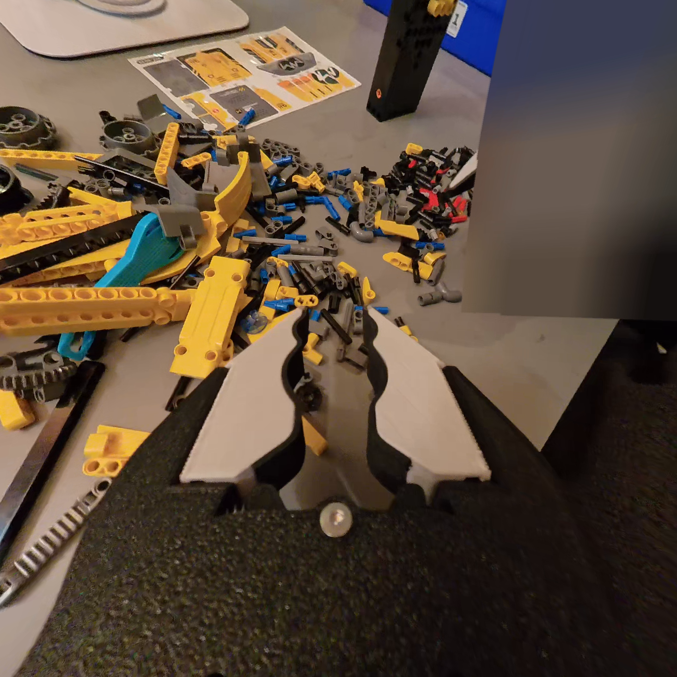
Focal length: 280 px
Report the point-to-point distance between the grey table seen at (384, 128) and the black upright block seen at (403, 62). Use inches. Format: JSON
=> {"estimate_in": 2.0}
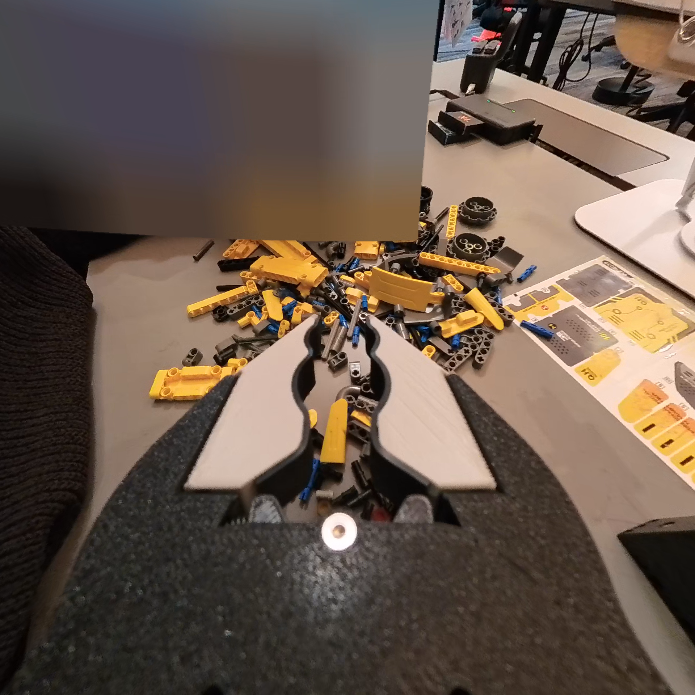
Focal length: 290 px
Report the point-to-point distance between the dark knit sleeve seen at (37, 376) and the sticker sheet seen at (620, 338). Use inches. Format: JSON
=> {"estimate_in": 16.3}
